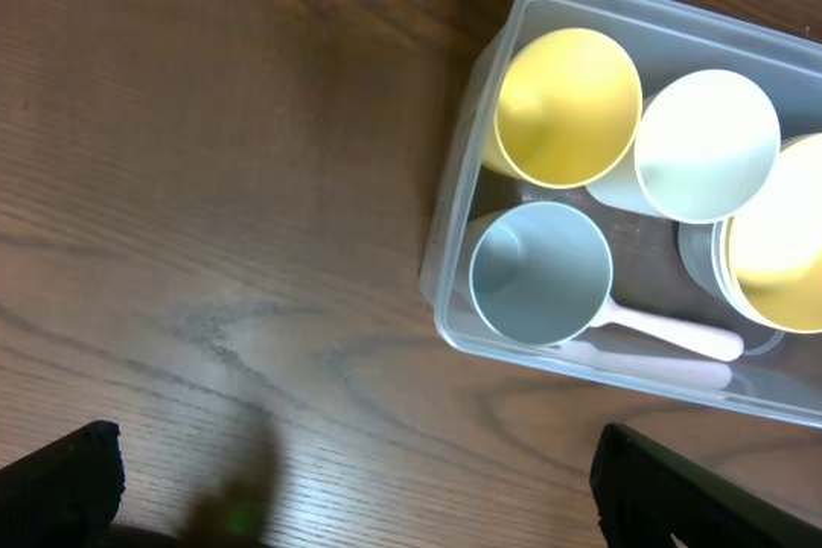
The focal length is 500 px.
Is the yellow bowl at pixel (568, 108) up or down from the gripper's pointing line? up
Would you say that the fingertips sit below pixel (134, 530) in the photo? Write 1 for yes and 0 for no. 0
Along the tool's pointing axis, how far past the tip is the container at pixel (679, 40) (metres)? 0.203
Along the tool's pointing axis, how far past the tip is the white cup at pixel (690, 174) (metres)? 0.194
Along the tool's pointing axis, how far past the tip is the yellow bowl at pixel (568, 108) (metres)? 0.233
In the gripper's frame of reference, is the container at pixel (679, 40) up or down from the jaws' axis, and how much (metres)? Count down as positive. -0.070
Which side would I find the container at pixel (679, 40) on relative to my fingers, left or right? right
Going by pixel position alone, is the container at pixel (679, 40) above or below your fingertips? above
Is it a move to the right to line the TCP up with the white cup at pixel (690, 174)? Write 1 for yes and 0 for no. 1
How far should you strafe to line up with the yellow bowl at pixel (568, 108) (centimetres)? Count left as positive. -12.8
